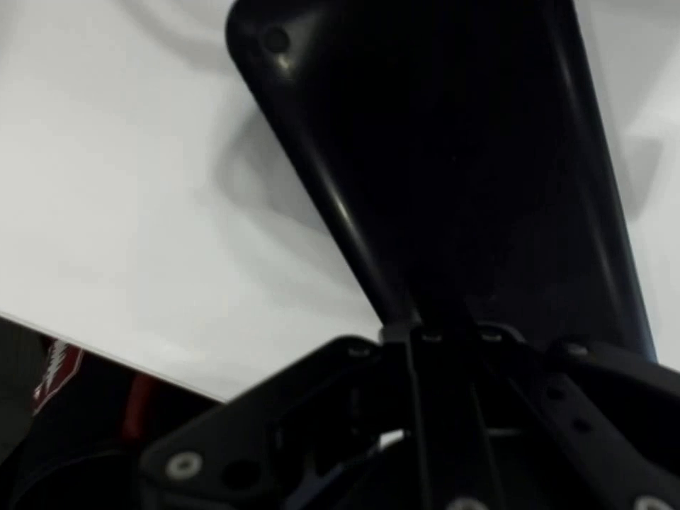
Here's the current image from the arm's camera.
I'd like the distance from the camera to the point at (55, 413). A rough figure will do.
The depth is 0.32 m.
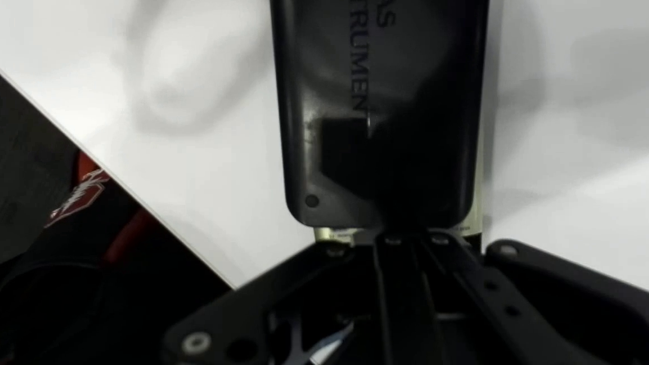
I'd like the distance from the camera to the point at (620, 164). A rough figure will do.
The depth is 0.19 m.
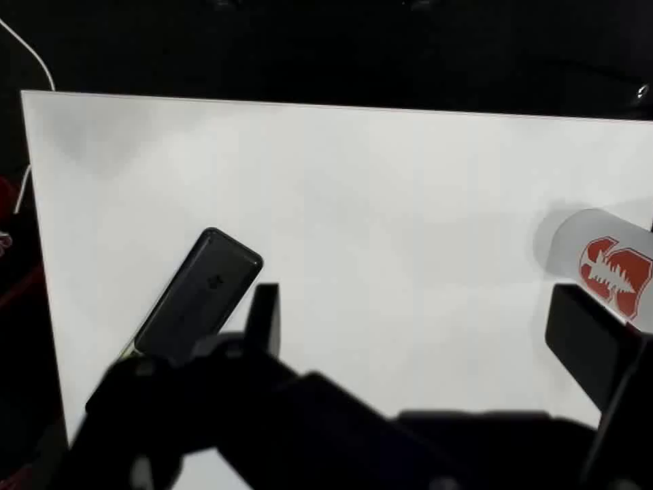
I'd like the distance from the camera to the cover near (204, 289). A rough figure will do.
The depth is 0.62 m.
